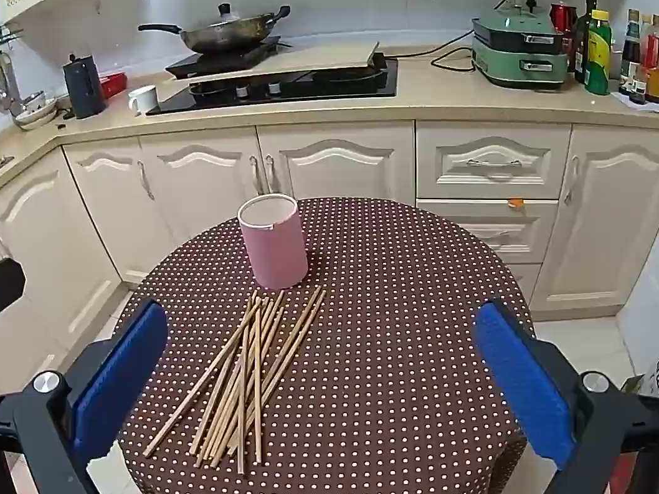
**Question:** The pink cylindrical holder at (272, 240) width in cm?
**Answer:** 7.5 centimeters

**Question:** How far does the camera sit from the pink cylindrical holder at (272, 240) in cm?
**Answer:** 47.2 centimeters

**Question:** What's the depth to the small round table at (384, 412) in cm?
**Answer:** 33.7 centimeters

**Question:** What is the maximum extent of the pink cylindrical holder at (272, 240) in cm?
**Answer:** 13.2 centimeters

